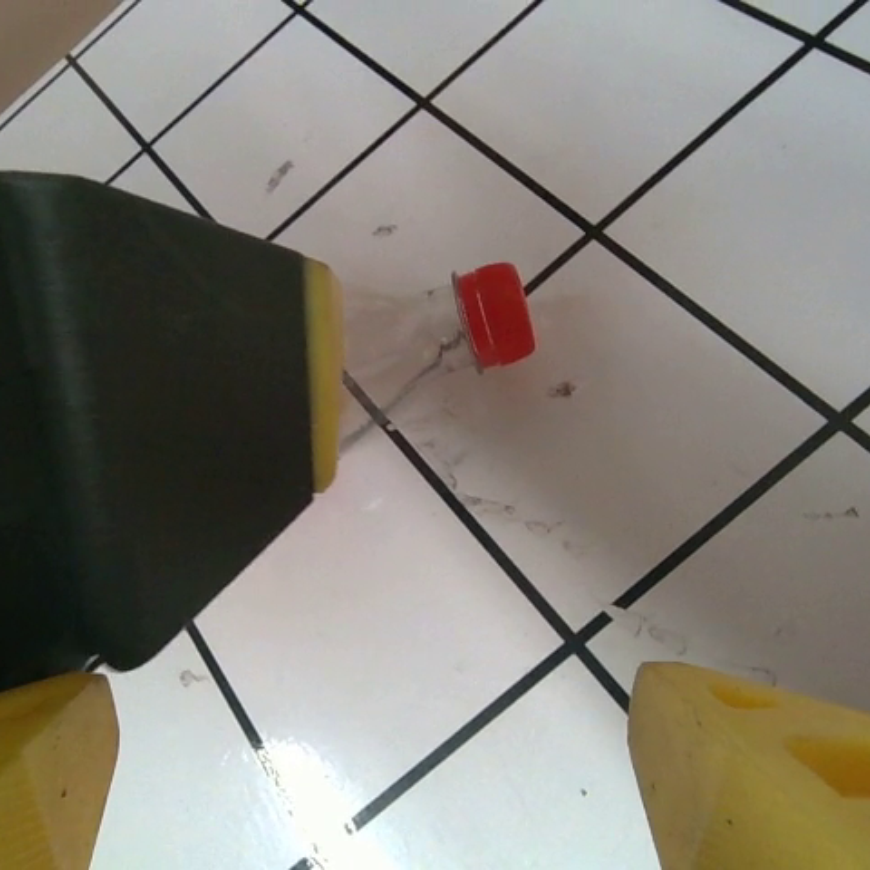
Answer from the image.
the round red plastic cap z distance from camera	8 in.
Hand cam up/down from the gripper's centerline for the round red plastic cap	Up.
